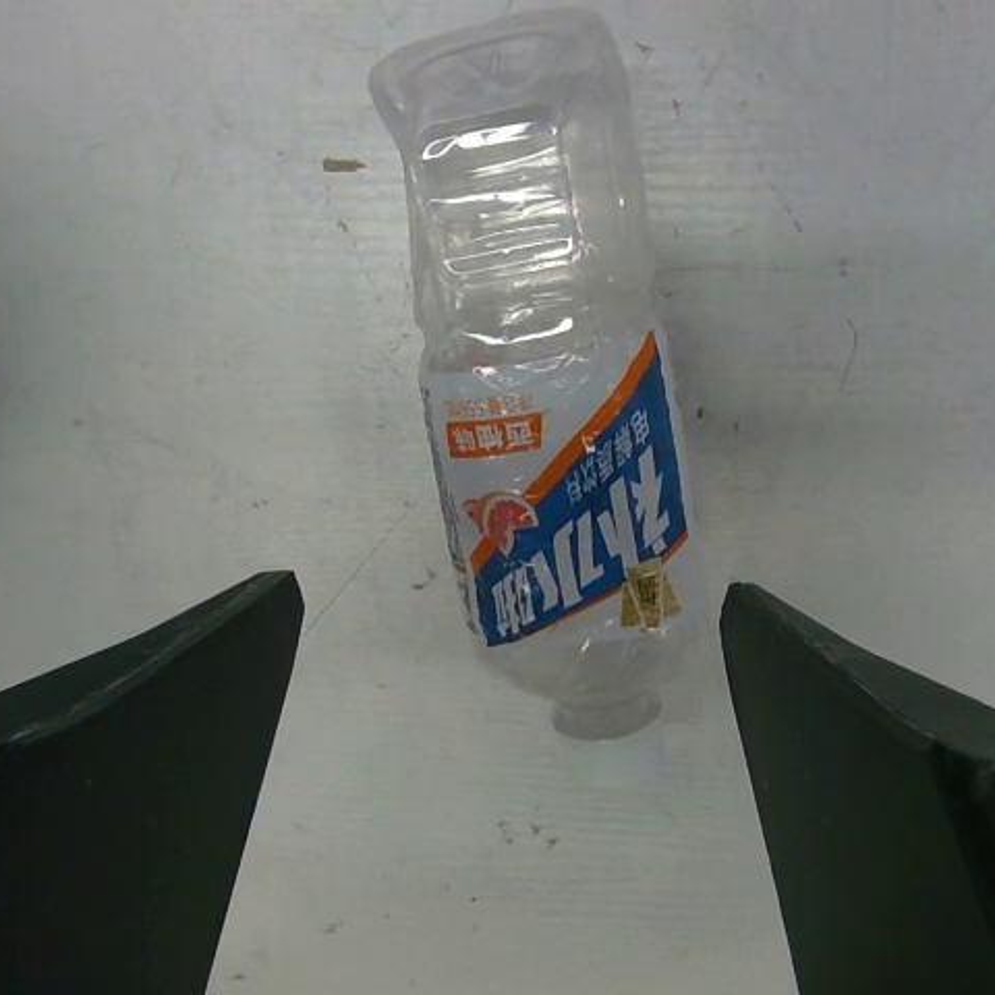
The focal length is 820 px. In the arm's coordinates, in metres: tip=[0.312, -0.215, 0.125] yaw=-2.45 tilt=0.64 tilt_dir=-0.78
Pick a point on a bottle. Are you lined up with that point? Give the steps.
Bottle: pixel (546, 374)
Where the gripper would land if it went straight down: (531, 532)
Offset right in the image: about 0.004 m
Offset up in the image: about 0.037 m
Image right, in the arm's axes = (cos(yaw), sin(yaw)) = (cos(-2.45), sin(-2.45)) = (-0.770, -0.638)
Image up, in the arm's axes = (-sin(yaw), cos(yaw)) = (0.638, -0.770)
Move = offset right * image right + offset up * image up = 0.004 * (-0.770, -0.638) + 0.037 * (0.638, -0.770) = (0.021, -0.031) m
Target = tip + move = (0.312, -0.215) + (0.021, -0.031) = (0.333, -0.246) m
Distance to move = sqrt(0.021^2 + (-0.031)^2) = 0.037 m
Lined up (within 0.02 m)? 0.037 >= 0.02, so no
